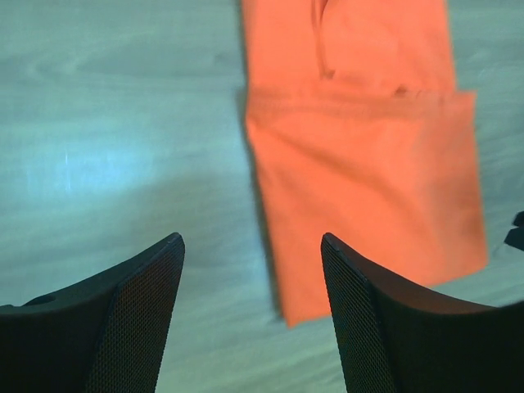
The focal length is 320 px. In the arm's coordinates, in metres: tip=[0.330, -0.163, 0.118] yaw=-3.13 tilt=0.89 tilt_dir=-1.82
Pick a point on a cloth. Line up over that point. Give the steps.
Cloth: at (359, 119)
Where the gripper would land: (216, 221)
Gap right in the picture: about 0.120 m
Gap up in the picture: about 0.084 m
Picture right, in the arm's axes = (cos(yaw), sin(yaw)) = (cos(-3.13), sin(-3.13)) = (-1.000, -0.012)
Picture up, in the arm's axes = (-sin(yaw), cos(yaw)) = (0.012, -1.000)
Move = gap right * picture right + gap up * picture up = 0.120 * (-1.000, -0.012) + 0.084 * (0.012, -1.000) = (-0.119, -0.085) m
New position = tip + move = (0.330, -0.163) + (-0.119, -0.085) = (0.211, -0.248) m
Distance to move = sqrt((-0.119)^2 + (-0.085)^2) = 0.146 m
Lined up before moving (within 0.02 m)? 0.146 >= 0.02, so no
